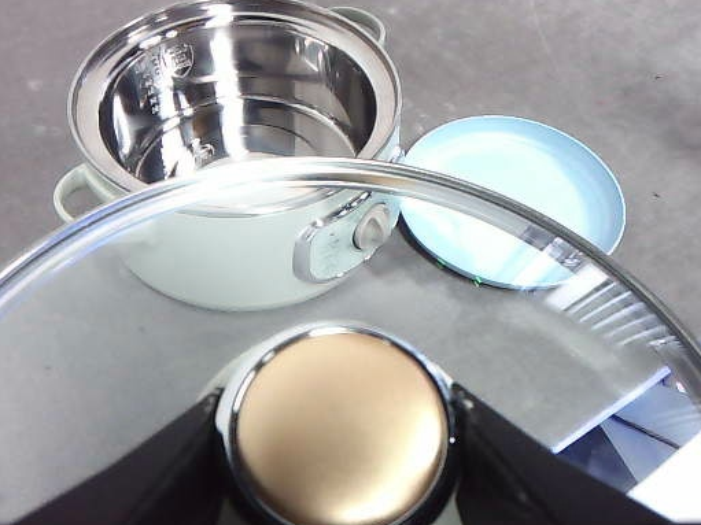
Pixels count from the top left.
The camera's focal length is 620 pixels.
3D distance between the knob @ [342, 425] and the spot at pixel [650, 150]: 63 centimetres
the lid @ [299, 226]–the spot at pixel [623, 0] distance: 61 centimetres
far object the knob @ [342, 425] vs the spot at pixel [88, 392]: the spot at pixel [88, 392]
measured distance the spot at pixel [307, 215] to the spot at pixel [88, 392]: 21 centimetres
